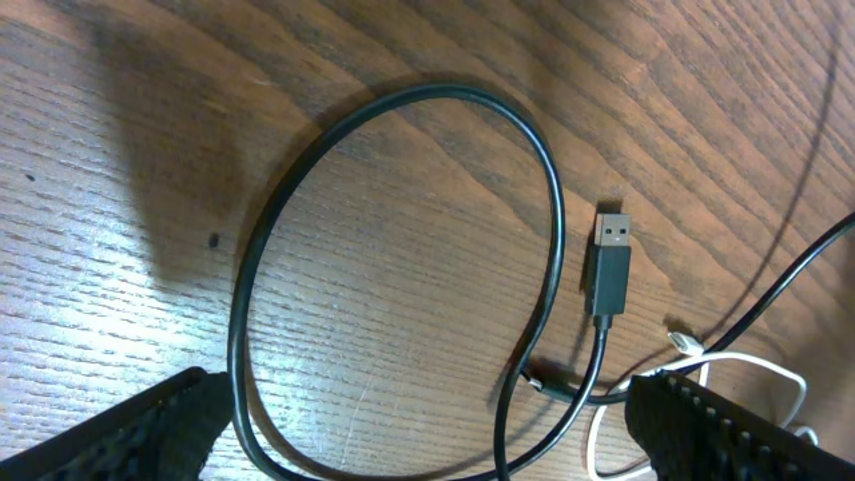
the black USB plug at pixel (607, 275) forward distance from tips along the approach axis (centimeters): 7
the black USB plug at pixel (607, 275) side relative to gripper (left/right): right
